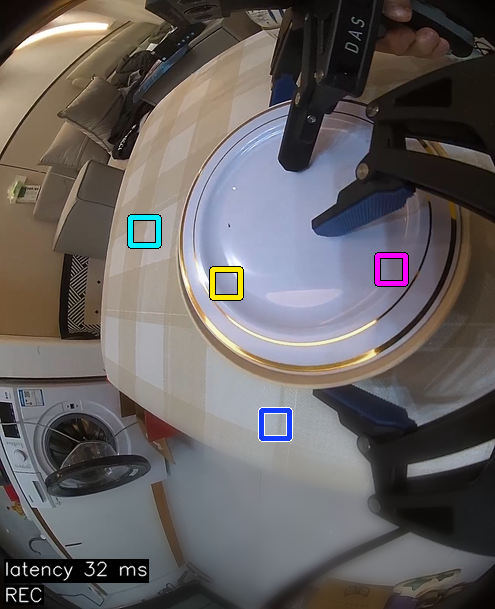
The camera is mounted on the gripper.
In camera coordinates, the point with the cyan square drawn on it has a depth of 30.1 cm.
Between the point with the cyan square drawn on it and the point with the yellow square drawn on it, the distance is 22.8 cm.
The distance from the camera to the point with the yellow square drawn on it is 14.8 cm.
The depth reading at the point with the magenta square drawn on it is 10.3 cm.
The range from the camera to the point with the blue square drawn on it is 15.3 cm.
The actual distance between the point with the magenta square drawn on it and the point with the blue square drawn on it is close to 12.7 cm.
